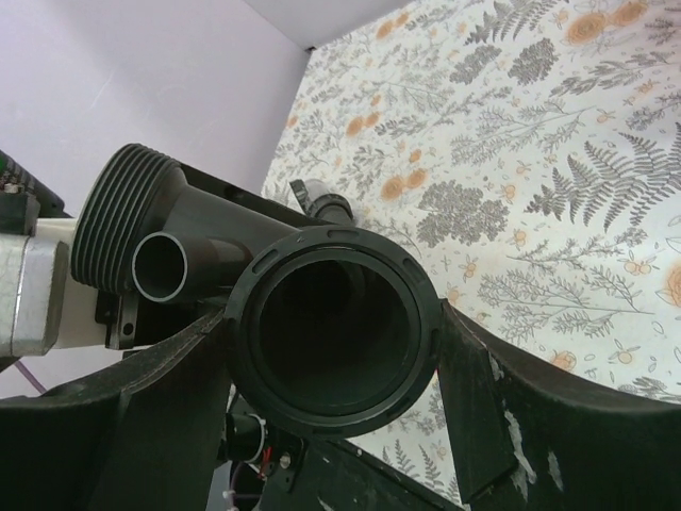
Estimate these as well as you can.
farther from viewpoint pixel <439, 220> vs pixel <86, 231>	Pixel <439, 220>
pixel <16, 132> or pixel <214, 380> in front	Pixel <214, 380>
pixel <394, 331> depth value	5.9 in
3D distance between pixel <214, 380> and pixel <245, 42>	36.9 in
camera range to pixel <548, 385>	3.1 in
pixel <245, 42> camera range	35.1 in
